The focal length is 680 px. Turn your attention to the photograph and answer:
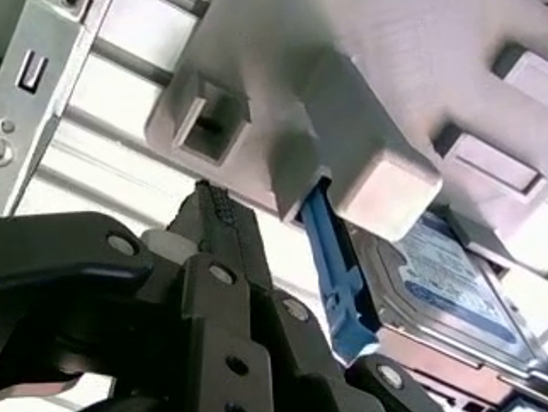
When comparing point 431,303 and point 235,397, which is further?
point 431,303

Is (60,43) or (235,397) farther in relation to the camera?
(60,43)

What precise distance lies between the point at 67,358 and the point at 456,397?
0.198 metres

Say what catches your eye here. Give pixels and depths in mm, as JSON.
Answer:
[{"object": "disk", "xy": [441, 295], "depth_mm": 297}]

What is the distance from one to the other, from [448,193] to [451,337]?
0.143m

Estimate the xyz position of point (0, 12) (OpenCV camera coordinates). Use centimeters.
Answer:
(-7.6, -5.4, 18.3)

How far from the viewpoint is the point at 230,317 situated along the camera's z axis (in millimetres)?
111

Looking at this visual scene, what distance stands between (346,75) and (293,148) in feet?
0.209

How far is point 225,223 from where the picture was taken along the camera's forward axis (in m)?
0.151

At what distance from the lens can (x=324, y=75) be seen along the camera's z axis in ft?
1.135

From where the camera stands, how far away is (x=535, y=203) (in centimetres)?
40.5

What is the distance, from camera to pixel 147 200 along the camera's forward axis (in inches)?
15.26

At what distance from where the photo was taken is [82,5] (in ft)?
0.568

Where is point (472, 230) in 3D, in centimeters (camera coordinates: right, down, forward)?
(10.6, 1.4, 38.6)

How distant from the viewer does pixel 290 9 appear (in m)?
0.344

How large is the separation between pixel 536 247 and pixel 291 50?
195 millimetres

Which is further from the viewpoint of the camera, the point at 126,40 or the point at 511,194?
the point at 511,194

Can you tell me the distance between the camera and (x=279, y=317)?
0.124m
